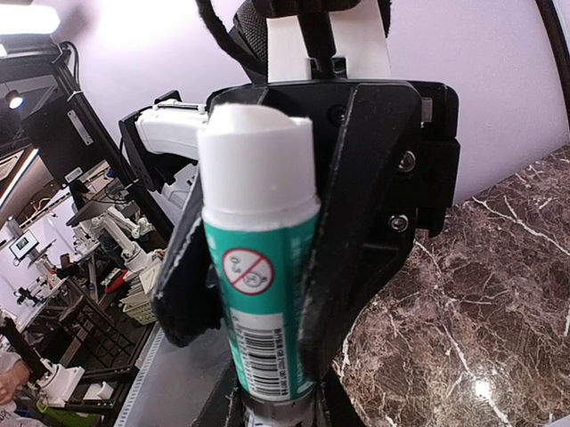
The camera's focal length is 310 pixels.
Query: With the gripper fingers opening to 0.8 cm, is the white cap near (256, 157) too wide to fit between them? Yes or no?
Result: Yes
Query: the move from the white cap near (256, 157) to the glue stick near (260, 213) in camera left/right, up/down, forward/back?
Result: 0.1 cm to the right, 0.9 cm down and 0.3 cm forward
